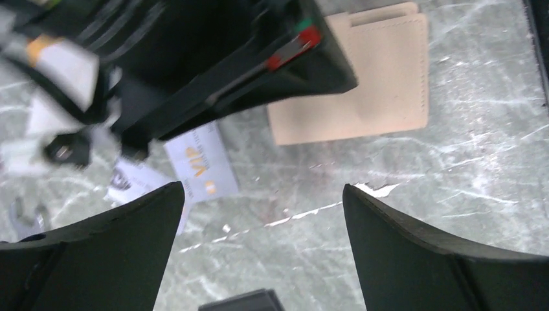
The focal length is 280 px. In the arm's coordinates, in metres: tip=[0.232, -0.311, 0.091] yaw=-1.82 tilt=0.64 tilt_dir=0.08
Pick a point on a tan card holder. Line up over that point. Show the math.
Tan card holder: pixel (384, 107)
Going straight down, the gripper lands at: (290, 151)
Offset right in the picture ≈ 0.065 m
Offset up in the picture ≈ 0.039 m
Picture right, in the arm's axes = (cos(yaw), sin(yaw)) = (cos(-1.82), sin(-1.82)) = (-0.247, -0.969)
Picture up, in the arm's axes = (-sin(yaw), cos(yaw)) = (0.969, -0.247)
Move = offset right × picture right + offset up × picture up = 0.065 × (-0.247, -0.969) + 0.039 × (0.969, -0.247) = (0.022, -0.073) m
Goal = tip + move = (0.232, -0.311) + (0.022, -0.073) = (0.254, -0.384) m
Distance to move = √(0.022² + (-0.073)²) = 0.076 m
Lined up before moving (within 0.02 m)? 0.076 ≥ 0.02, so no
